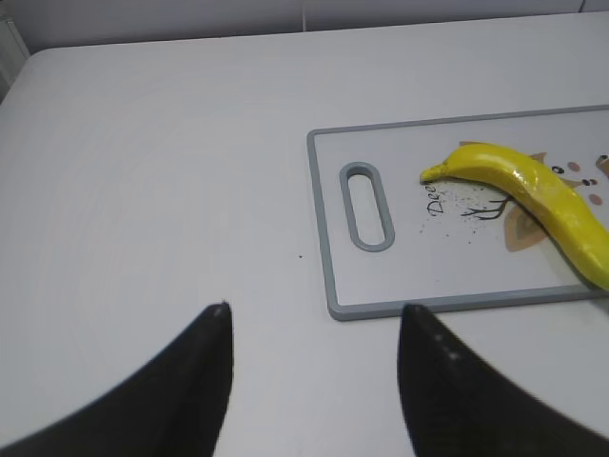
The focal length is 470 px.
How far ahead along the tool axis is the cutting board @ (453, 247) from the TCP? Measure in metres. 0.278m.
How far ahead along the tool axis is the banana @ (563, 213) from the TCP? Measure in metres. 0.273m.
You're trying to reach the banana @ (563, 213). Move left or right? Right.
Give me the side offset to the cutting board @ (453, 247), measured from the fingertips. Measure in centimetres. Right: 12.6cm.
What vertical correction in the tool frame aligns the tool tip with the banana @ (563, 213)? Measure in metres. Down: 0.066m.
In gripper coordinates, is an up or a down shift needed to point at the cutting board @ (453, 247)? Down.
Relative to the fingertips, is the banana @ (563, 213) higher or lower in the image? Higher.
